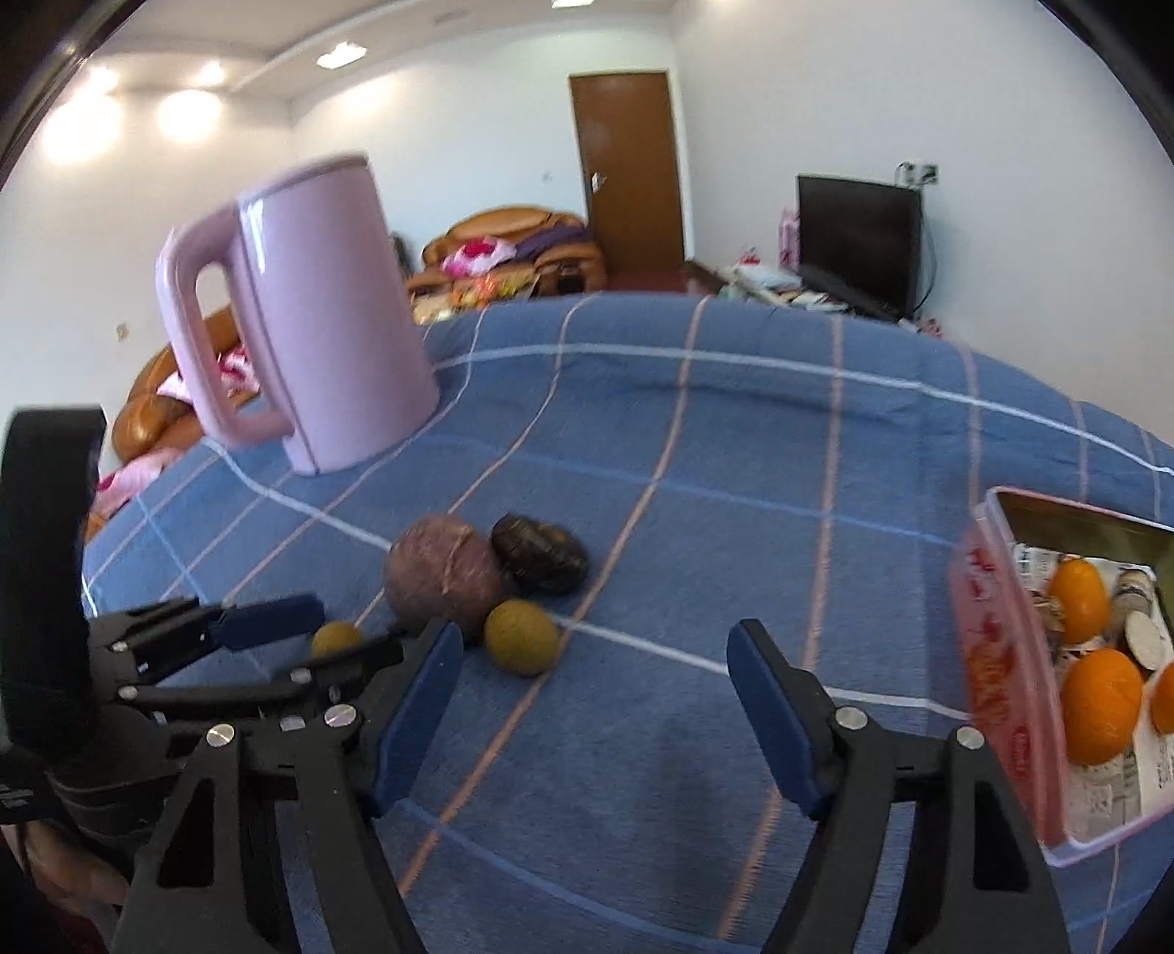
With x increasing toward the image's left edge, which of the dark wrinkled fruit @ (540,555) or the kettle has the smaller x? the dark wrinkled fruit
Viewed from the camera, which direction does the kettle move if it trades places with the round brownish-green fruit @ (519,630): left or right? right
